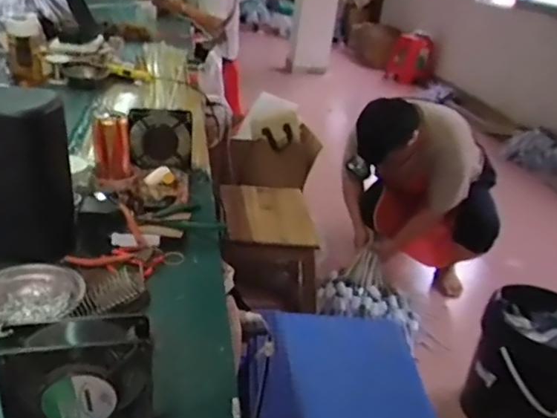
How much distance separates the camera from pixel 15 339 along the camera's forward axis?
42.9 cm

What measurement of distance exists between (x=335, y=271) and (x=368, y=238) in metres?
0.247

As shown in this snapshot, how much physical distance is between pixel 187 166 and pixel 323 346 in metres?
0.470

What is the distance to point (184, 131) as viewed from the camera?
3.403ft

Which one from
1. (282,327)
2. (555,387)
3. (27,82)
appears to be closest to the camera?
(282,327)

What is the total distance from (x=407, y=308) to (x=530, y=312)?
0.547m

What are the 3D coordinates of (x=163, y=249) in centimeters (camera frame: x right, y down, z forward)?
(-17.0, 6.0, 77.1)

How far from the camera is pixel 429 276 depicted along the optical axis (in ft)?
7.406

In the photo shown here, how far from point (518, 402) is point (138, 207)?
118.8cm

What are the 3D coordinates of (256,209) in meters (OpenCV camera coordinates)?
(-0.068, 0.003, 1.639)

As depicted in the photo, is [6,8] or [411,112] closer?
[411,112]

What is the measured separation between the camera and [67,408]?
1.424 feet

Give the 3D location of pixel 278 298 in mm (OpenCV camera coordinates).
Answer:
(-2, 350, 2061)

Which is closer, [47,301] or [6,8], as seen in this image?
[47,301]

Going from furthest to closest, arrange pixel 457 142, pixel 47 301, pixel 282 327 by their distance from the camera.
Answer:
pixel 457 142
pixel 282 327
pixel 47 301

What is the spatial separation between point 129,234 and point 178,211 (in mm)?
131

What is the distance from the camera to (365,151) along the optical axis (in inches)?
74.69

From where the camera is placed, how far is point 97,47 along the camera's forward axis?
1.806m

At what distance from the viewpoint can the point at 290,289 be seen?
6.475ft

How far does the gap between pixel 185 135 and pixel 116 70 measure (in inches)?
30.19

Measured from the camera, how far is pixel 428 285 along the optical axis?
2.287 m

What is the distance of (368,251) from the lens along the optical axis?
7.155ft

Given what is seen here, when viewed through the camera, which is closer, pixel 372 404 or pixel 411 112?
pixel 372 404
